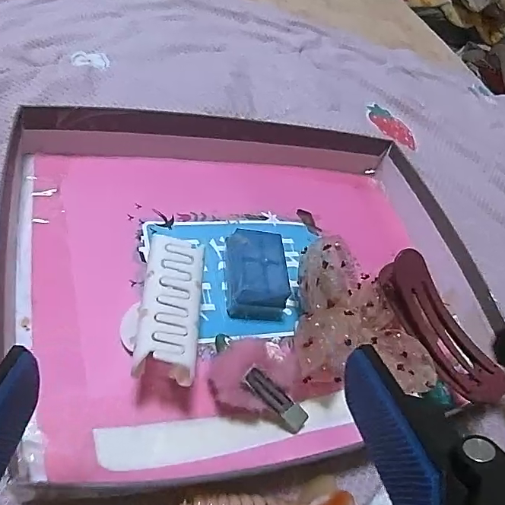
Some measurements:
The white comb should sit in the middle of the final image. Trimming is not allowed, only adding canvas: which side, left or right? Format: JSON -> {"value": "left"}
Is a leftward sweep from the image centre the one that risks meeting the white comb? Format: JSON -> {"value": "yes"}
